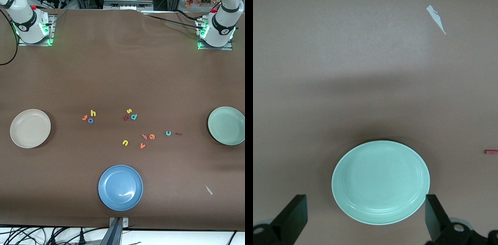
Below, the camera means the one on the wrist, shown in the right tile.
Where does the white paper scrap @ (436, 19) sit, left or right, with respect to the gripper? Right
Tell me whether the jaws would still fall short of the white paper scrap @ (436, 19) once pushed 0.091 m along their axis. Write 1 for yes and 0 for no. 1
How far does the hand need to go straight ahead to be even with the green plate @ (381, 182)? About 251 mm
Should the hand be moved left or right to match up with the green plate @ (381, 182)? Right
